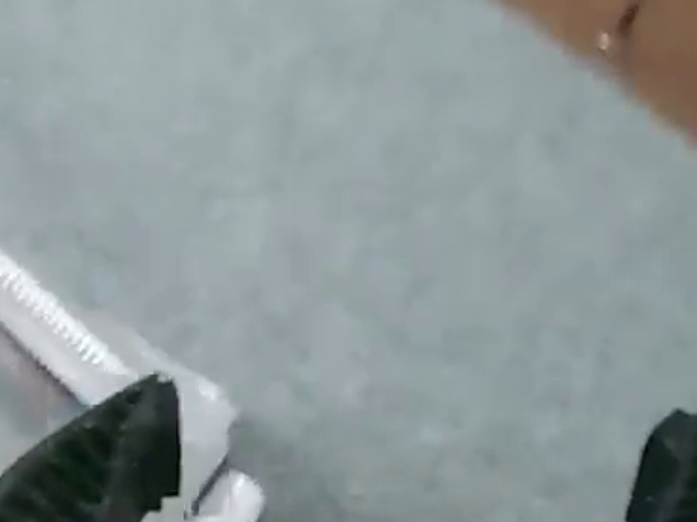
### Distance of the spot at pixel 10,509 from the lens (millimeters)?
~95 millimeters

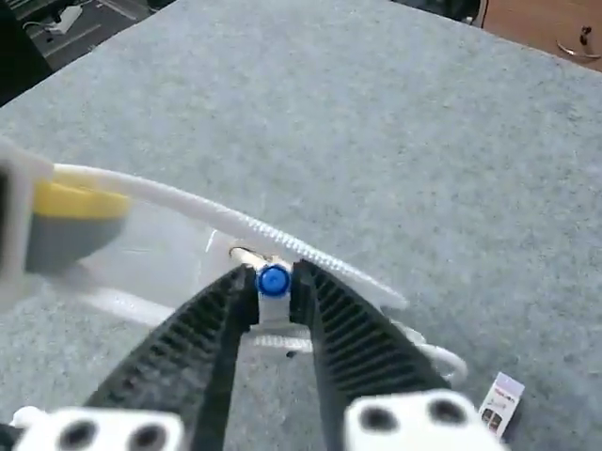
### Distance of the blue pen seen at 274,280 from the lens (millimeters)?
~135 millimeters

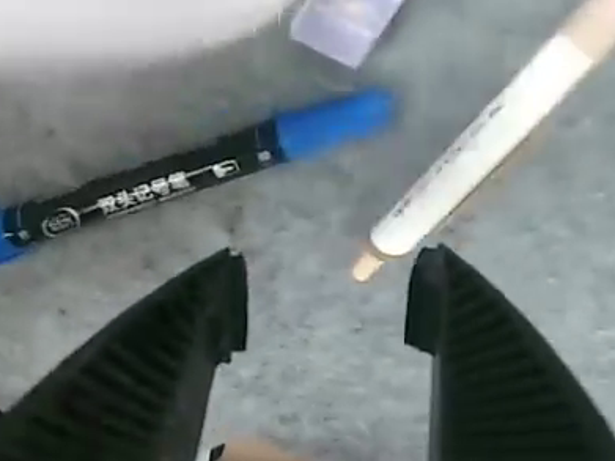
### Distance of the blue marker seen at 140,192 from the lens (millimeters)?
~170 millimeters

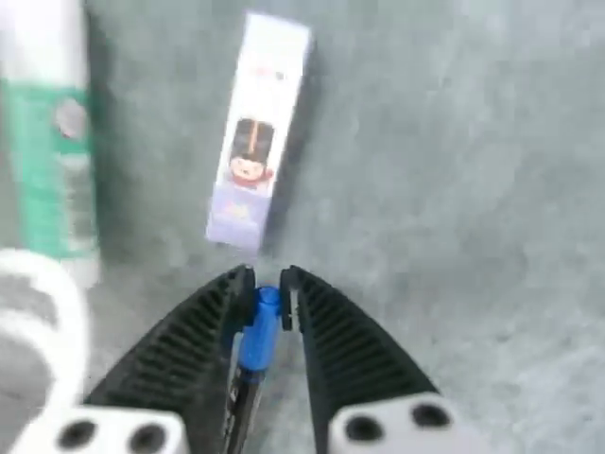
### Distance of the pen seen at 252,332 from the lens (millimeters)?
~133 millimeters

